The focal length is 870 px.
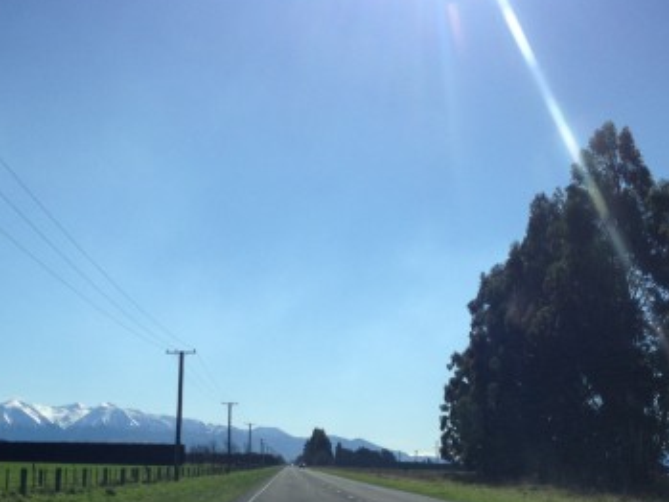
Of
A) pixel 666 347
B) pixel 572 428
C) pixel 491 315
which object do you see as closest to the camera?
pixel 666 347

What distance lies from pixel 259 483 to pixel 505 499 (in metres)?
25.1

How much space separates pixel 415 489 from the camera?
5195cm

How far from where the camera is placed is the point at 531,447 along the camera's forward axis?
211 ft

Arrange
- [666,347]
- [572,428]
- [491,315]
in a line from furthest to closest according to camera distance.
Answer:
[491,315]
[572,428]
[666,347]

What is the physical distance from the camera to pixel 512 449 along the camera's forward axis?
2628 inches

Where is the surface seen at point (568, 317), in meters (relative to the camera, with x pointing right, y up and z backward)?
(14.44, -4.12, -54.18)

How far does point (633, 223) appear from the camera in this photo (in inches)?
2050

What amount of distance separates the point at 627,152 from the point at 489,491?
22068 mm

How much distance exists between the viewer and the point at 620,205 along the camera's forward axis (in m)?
52.6

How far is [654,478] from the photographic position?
167 ft

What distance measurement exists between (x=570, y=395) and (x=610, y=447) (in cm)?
406

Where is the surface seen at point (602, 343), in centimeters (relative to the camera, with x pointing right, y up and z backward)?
(1604, -560, -5248)

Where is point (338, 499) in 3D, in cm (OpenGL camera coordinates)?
(16, -1048, -3628)

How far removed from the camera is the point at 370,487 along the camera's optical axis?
5408 centimetres

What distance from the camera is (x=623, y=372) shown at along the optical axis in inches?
2048

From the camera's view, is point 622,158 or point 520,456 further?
point 520,456

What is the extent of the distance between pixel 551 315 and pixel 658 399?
8022 mm

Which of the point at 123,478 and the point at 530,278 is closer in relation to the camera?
the point at 123,478

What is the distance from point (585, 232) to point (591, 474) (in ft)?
51.0

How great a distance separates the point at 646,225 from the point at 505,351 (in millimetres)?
18662

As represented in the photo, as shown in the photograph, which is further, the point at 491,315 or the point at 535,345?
the point at 491,315

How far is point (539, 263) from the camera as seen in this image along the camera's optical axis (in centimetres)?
6247
